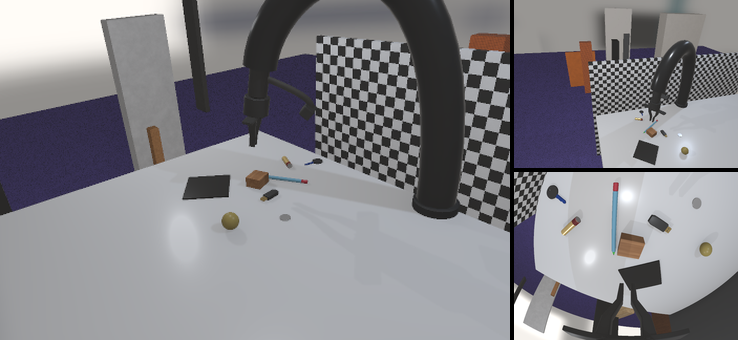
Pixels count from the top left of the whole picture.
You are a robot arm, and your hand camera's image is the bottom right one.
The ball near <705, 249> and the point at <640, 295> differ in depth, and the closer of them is the ball near <705, 249>.
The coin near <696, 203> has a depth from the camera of 145 millimeters.
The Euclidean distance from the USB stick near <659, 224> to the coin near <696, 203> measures 94 millimeters.
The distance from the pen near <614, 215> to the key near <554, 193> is 129 millimeters.
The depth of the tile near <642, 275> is 274 millimeters.
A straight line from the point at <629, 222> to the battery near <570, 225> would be 112 millimeters long.
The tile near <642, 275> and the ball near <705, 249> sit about 180 millimeters from each other.
